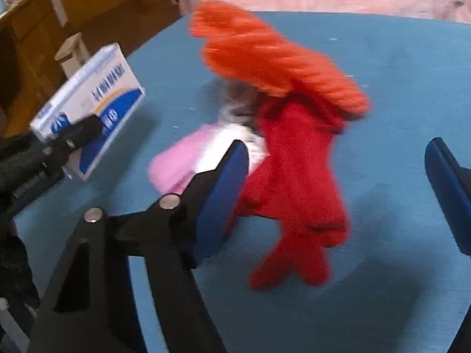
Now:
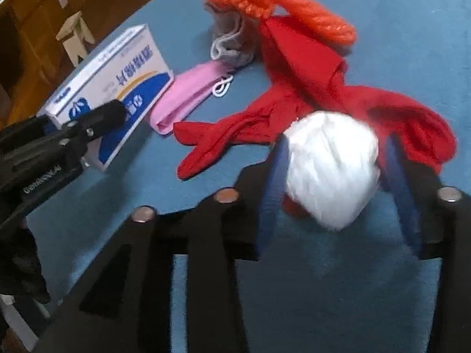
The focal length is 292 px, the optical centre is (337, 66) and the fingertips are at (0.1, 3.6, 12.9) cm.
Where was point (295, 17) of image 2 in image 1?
[305, 87]
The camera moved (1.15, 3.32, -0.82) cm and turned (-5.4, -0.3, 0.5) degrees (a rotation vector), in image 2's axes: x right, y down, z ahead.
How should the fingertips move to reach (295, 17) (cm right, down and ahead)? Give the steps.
Same point in image 1: (305, 87)
Lens distortion: small
Without the rotation = (305, 87) rotated by (5.4, 0.3, -0.5) degrees = (307, 60)
Parallax in y = 60 - 17 = 43 px
Pixels from centre = 60 - 66 = -6 px
Depth = (focal length * move down - pixels from centre * move ahead) / parallax = (292 * 3.32 - (-6) * (-0.82)) / 43 = (969.44 - 4.92) / 43 = 964.52 / 43 = 22.4 cm
Right of the camera = (x - centre x) * depth / focal length = (295 - 337) * 22.4 / 292 = -3.2 cm
Down from the camera = (y - centre y) * depth / focal length = (17 - 66) * 22.4 / 292 = -3.8 cm
From the fingertips = (right, down, depth) - fingertips = (-3.2, -3.8, 22.4) - (0.1, 3.6, 12.9) = (-3.3, -7.4, 9.5) cm
Would the fingertips close on that exact spot? no
